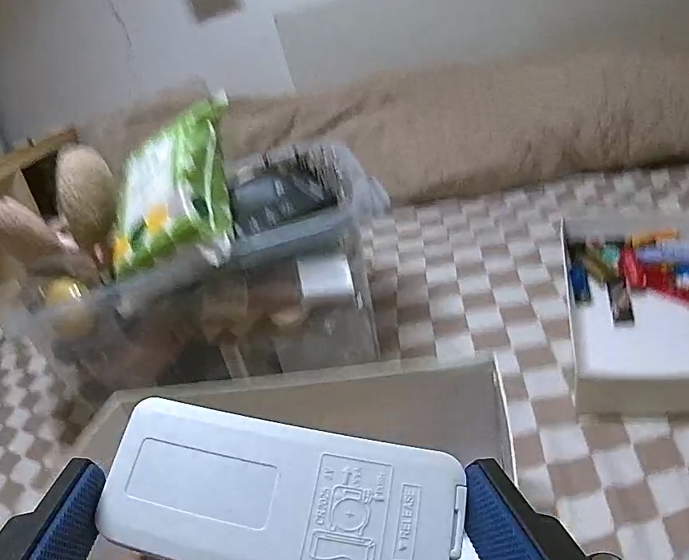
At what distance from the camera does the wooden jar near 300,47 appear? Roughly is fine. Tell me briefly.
I don't see the wooden jar anywhere in the frame.

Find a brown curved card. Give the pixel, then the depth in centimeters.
I don't see any brown curved card in this image.

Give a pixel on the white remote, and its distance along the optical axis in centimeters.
280,520, 9 cm

